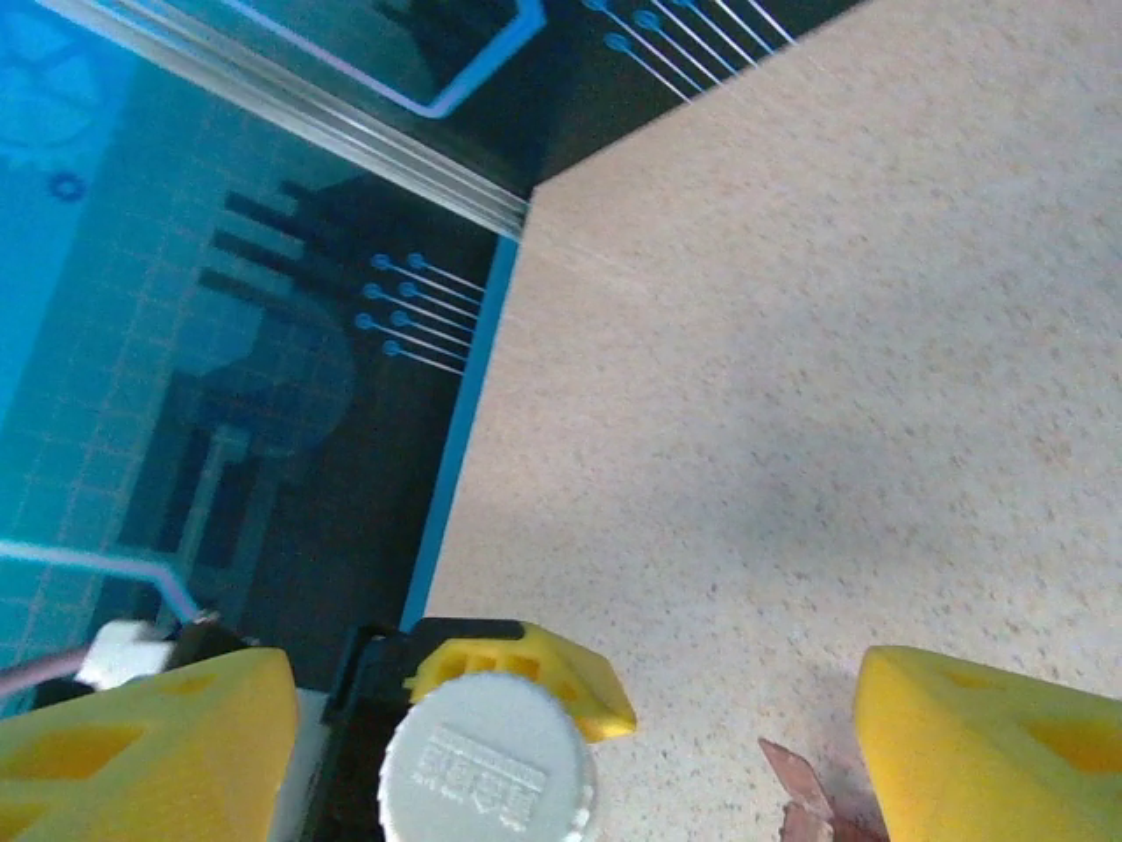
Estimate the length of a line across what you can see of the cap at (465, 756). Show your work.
Physical size ~ 4.1 cm
Opposite edges: (386, 756), (591, 756)
Size in pixels = 591 - 386 = 205 px
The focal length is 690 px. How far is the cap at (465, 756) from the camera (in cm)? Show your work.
Depth = focal length * physical size / size in pixels = 690 * 4.1 / 205 = 13.8 cm
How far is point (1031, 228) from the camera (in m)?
0.329
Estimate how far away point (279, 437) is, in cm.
72.5
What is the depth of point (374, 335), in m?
0.786
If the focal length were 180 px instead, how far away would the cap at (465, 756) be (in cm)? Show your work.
Depth = focal length * physical size / size in pixels = 180 * 4.1 / 205 = 3.6 cm
